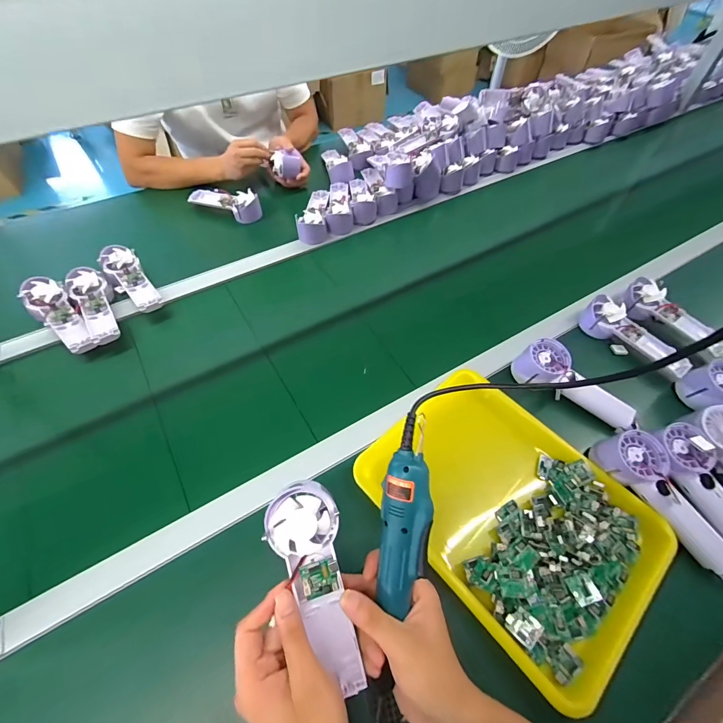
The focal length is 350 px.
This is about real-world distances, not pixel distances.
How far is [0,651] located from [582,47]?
3.15 meters

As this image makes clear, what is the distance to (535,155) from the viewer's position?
91.8 centimetres

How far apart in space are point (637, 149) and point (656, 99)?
116mm

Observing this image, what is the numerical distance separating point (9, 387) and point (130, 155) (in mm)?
587

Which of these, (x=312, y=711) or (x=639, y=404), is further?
(x=639, y=404)

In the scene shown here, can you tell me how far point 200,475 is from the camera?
0.49 m

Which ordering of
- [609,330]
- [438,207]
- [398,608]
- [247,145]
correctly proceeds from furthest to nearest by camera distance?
[438,207]
[247,145]
[609,330]
[398,608]

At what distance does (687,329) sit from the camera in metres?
0.59

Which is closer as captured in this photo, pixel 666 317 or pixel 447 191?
pixel 666 317

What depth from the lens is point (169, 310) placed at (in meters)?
0.67

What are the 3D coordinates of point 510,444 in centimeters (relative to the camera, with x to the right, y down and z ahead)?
(22.2, 12.3, 52.7)

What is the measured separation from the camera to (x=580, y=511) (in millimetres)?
441

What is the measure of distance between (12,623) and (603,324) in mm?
892

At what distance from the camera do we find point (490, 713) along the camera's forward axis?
0.945 ft

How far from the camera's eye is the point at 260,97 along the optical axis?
920 mm

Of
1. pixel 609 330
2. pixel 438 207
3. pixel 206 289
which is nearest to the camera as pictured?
pixel 609 330

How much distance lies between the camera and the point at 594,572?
1.352ft

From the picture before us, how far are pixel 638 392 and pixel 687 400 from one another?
2.54 inches

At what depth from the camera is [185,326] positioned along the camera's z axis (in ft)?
2.12

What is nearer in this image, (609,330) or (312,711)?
(312,711)

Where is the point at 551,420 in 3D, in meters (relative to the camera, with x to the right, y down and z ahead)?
(0.314, 0.098, 0.582)

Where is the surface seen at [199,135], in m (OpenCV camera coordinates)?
(-0.401, -0.560, 0.870)

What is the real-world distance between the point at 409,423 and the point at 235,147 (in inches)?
31.84
